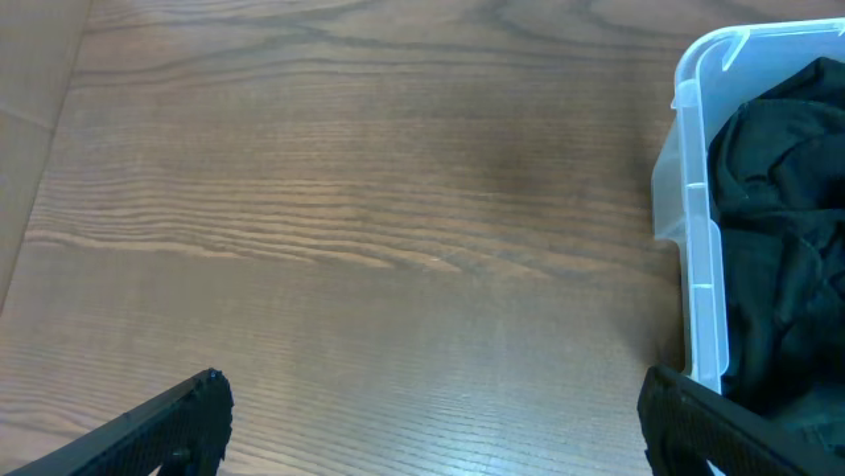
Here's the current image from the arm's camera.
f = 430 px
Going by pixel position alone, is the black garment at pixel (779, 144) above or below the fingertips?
In the photo, the black garment at pixel (779, 144) is above the fingertips.
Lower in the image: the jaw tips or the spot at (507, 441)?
The spot at (507, 441) is lower in the image.
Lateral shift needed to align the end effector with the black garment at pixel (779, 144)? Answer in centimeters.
21.1 cm right, approximately.
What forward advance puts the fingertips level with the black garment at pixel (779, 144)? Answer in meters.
About 0.181 m, forward only.
